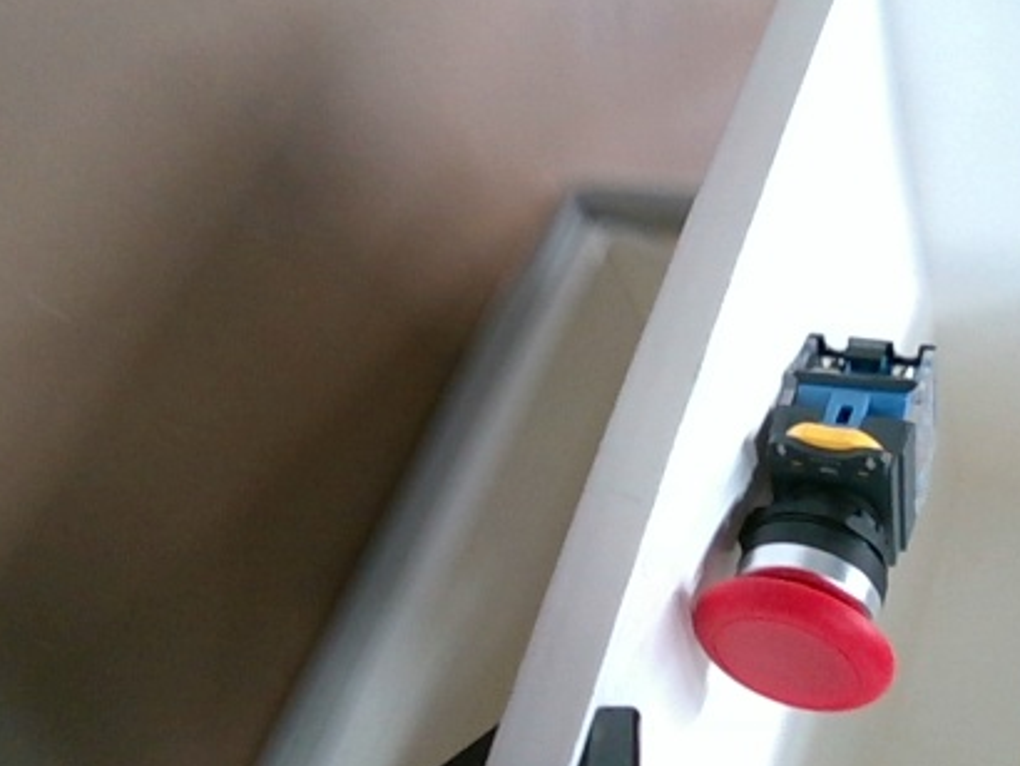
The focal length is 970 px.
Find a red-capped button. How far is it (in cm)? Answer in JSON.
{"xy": [799, 642], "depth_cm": 18.2}
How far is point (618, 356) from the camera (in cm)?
36.1
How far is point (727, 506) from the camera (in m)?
0.206
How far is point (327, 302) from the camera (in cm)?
29.1
